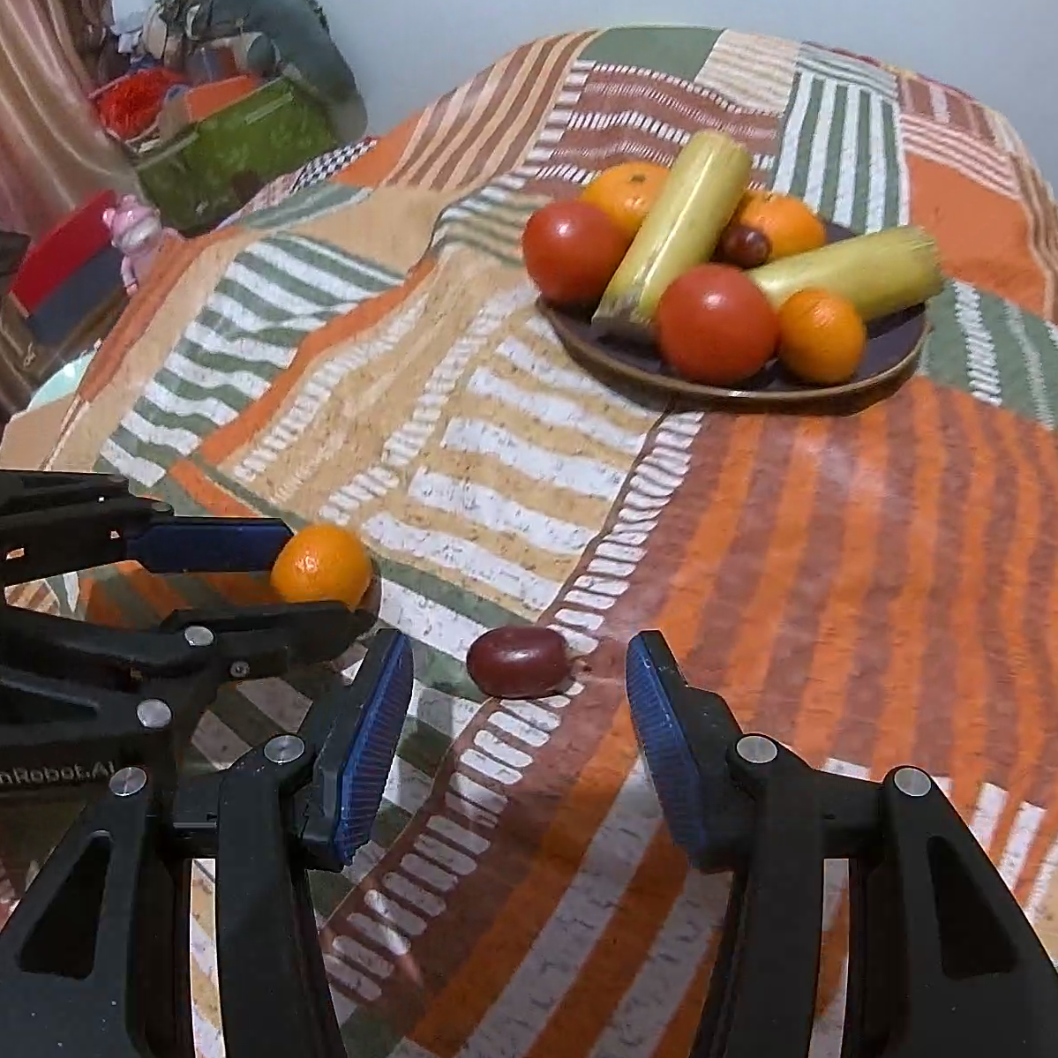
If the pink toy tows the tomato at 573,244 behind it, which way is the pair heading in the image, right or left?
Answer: Left.
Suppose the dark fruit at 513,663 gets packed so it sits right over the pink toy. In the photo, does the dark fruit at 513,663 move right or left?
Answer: Left.
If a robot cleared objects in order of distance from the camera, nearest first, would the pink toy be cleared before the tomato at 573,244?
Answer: No.
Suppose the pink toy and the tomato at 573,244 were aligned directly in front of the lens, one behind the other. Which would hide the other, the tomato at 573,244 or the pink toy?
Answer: The tomato.
